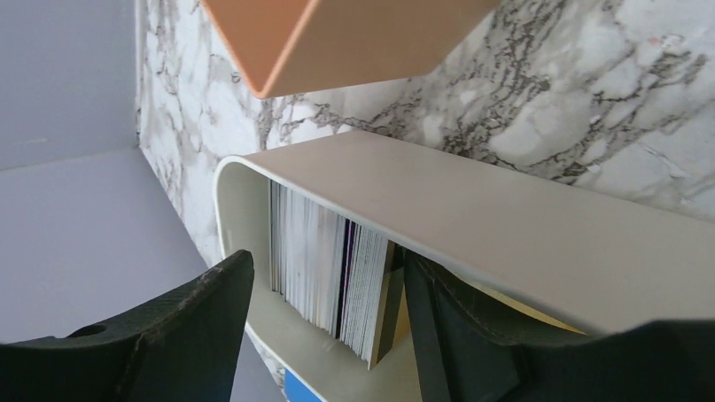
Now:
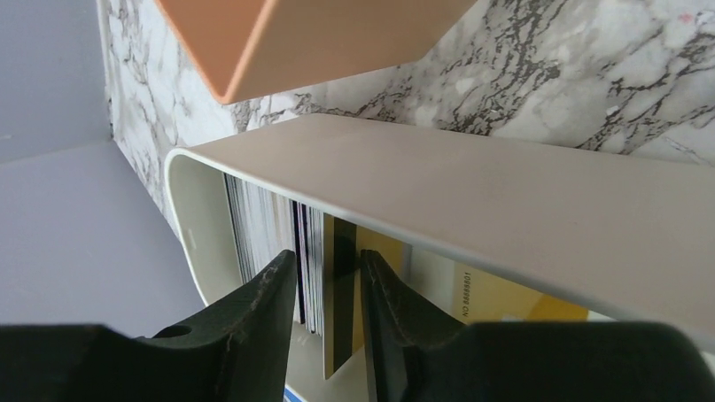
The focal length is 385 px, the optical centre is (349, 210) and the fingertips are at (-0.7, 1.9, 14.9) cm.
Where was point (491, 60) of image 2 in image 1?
[491, 75]
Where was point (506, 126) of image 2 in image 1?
[503, 133]
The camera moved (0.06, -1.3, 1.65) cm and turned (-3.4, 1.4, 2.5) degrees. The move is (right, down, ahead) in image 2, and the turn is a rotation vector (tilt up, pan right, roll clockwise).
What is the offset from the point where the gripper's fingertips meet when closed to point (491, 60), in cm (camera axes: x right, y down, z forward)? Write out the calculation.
Match in image 1: (491, 75)
Lens distortion: small
Without the rotation = (491, 75) rotated by (3.4, -1.4, -2.5) degrees = (477, 44)
Parallax in y = 44 - 60 = -16 px
Pixels from centre = 44 - 210 = -166 px
Depth = (focal length * move down - pixels from centre * move ahead) / parallax = (385 * (-1.3) - (-166) * 1.65) / (-16) = (-500.5 - (-273.9)) / (-16) = -226.6 / (-16) = 14.2 cm
Right of the camera = (x - centre x) * depth / focal length = (491 - 349) * 14.2 / 385 = 5.2 cm
Down from the camera = (y - centre y) * depth / focal length = (60 - 210) * 14.2 / 385 = -5.5 cm
From the fingertips = (right, down, depth) - fingertips = (5.2, -5.5, 14.2) - (-0.7, 1.9, 14.9) = (5.9, -7.4, -0.7) cm
Would closing now pinch that exact spot? no
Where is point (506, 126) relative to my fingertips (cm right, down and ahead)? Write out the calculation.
Match in image 1: (503, 133)
Lens distortion: small
Without the rotation = (503, 133) rotated by (3.4, -1.4, -2.5) degrees = (490, 103)
Parallax in y = 103 - 126 = -23 px
Pixels from centre = 103 - 210 = -107 px
Depth = (focal length * move down - pixels from centre * move ahead) / parallax = (385 * (-1.3) - (-107) * 1.65) / (-23) = (-500.5 - (-176.55)) / (-23) = -323.95 / (-23) = 14.1 cm
Right of the camera = (x - centre x) * depth / focal length = (506 - 349) * 14.1 / 385 = 5.7 cm
Down from the camera = (y - centre y) * depth / focal length = (126 - 210) * 14.1 / 385 = -3.1 cm
From the fingertips = (right, down, depth) - fingertips = (5.7, -3.1, 14.1) - (-0.7, 1.9, 14.9) = (6.4, -5.0, -0.8) cm
Would closing now pinch that exact spot? no
